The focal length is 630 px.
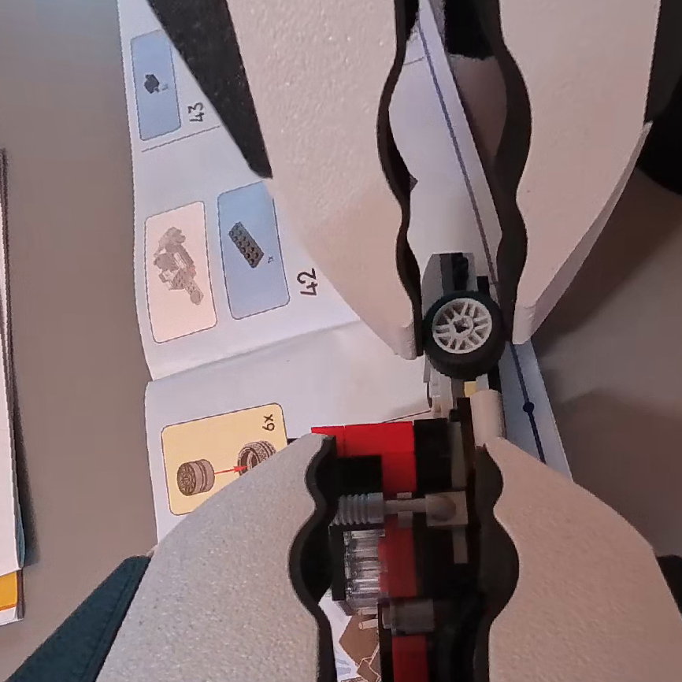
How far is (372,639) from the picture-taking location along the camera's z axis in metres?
0.165

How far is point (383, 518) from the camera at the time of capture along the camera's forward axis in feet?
0.459

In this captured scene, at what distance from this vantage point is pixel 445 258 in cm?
18.2

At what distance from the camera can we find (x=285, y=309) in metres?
0.227

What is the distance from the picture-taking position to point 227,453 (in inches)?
8.16

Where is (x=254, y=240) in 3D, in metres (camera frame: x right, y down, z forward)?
(-0.029, -0.032, 0.245)

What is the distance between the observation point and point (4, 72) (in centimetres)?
32.7

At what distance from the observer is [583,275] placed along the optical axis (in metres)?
0.204

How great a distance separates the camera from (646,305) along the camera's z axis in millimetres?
193

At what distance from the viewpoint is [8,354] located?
251 millimetres
